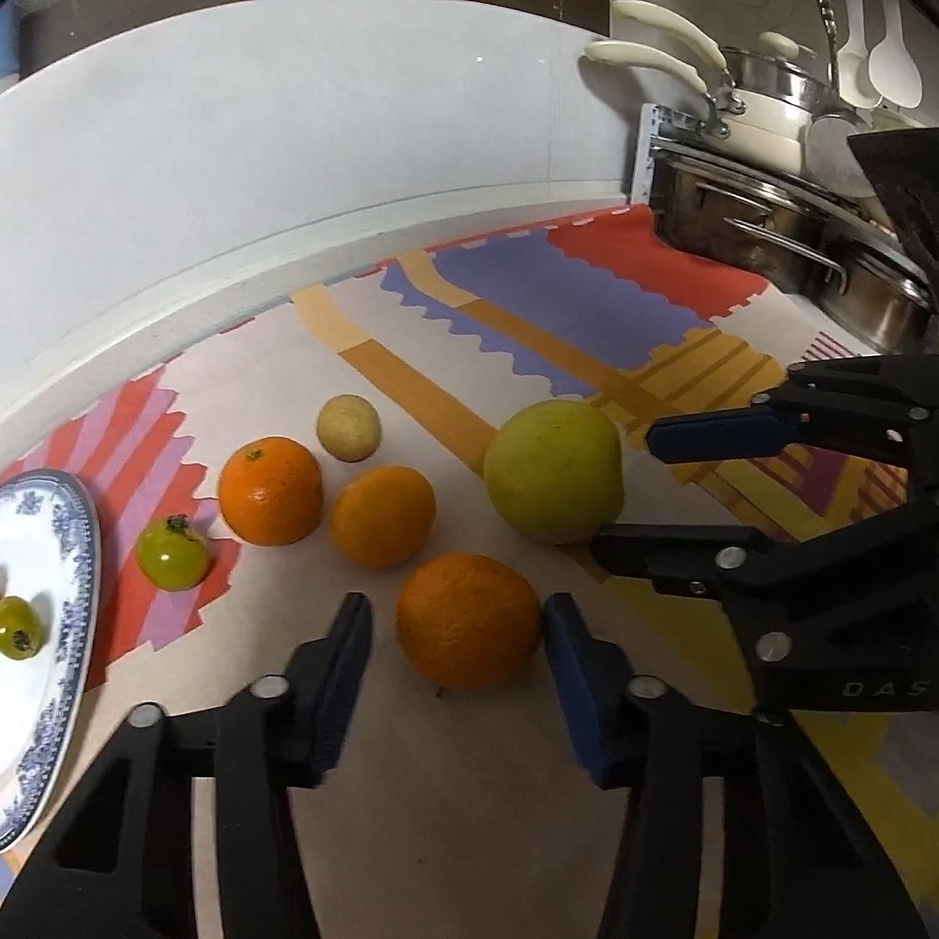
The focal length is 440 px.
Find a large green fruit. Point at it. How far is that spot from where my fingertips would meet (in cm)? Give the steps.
Where the fingertips would meet: at (456, 606), depth ≈ 13.1 cm
Large green fruit: at (552, 467), depth ≈ 13.0 cm
Forward = object depth − fingertip depth = 13.0 − 13.1 = -0.1 cm
Right of the fingertips ≈ 2.9 cm
Down from the fingertips ≈ -4.2 cm
Total distance = √(forward² + right² + down²) = √((-0.1)² + 2.9² + (-4.2)²) = 5.1 cm
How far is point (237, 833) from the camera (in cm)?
4.1
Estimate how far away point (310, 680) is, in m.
0.080
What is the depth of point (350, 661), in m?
0.094
